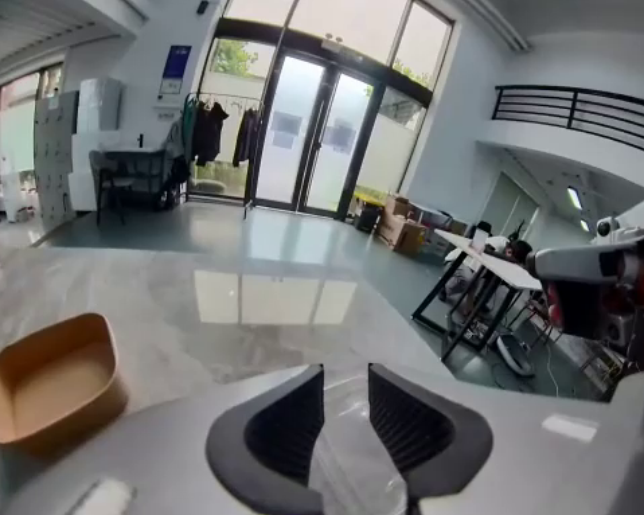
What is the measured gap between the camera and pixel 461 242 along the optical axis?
1158mm

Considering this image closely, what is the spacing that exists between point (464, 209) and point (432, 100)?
7.561 feet

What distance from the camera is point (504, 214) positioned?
4.122 meters

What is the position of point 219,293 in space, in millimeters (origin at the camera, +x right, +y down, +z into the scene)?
(-174, 60, 327)

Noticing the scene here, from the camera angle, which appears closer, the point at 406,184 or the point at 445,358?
the point at 445,358

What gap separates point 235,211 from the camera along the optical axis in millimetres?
2822

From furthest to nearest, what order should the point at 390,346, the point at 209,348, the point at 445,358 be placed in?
1. the point at 445,358
2. the point at 390,346
3. the point at 209,348

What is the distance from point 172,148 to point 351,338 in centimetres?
302.6

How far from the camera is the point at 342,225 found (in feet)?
11.250

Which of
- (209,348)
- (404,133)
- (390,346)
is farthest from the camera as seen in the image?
(404,133)

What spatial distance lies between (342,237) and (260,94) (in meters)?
2.385

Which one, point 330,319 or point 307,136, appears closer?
point 330,319

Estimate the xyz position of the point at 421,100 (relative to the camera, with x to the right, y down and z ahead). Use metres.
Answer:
(1.622, -2.727, 2.740)

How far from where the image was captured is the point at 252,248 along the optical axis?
80.19 inches

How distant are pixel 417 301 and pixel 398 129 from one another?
290.9 cm

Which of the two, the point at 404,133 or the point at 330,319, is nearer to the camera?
the point at 330,319

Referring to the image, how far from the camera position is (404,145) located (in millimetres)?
3164

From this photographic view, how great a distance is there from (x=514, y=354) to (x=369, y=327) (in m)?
1.854

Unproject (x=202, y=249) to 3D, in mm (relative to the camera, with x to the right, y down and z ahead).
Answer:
(-1123, -82, 1792)

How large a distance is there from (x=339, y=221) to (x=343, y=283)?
10.631ft

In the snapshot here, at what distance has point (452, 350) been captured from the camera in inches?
44.73

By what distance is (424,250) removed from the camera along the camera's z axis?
3368 millimetres

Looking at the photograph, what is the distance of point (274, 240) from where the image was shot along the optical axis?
7.618ft
